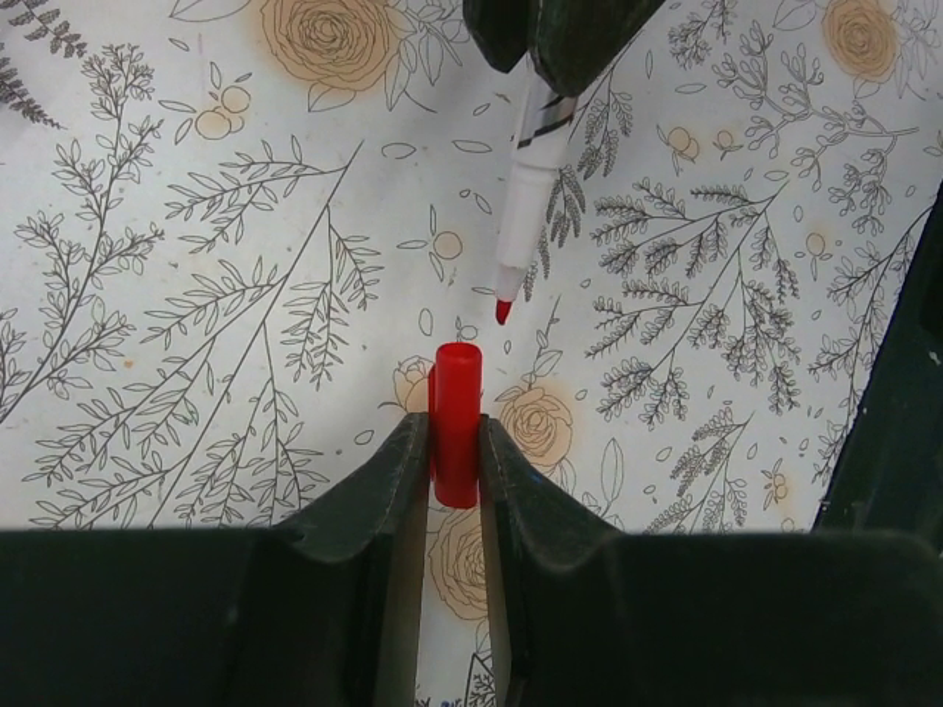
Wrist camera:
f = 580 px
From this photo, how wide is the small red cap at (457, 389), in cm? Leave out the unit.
1.1
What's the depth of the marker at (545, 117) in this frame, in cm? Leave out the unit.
10.0
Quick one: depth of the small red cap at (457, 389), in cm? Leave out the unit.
13.3
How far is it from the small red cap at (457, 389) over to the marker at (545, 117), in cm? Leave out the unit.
6.1
